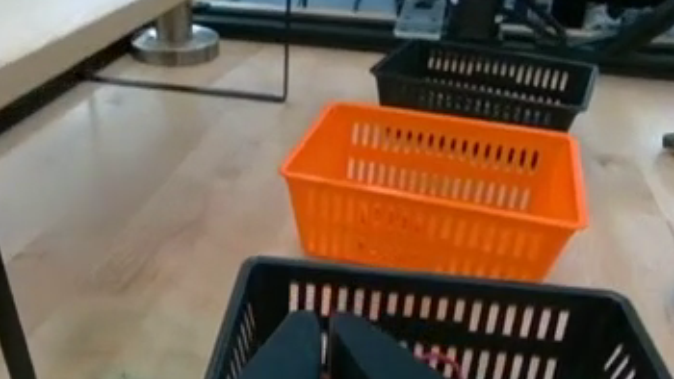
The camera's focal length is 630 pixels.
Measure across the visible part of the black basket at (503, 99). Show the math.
True size ≈ 17.3 cm
Opposite edges: (374, 66), (588, 98)
Size in the image = √((588 − 374)² + (98 − 66)²) = 216 px
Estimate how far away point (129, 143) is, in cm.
49.6
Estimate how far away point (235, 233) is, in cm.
38.7
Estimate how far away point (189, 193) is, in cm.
43.0
